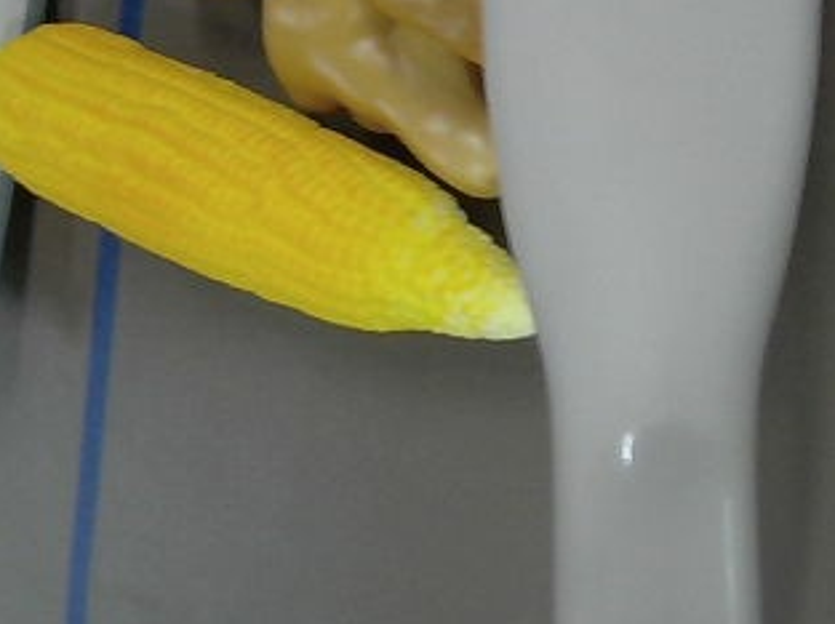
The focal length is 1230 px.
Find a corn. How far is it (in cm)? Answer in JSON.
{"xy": [196, 169], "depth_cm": 30.0}
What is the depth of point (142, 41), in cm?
37.6
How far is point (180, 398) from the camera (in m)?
0.38
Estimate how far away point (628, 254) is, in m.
0.13
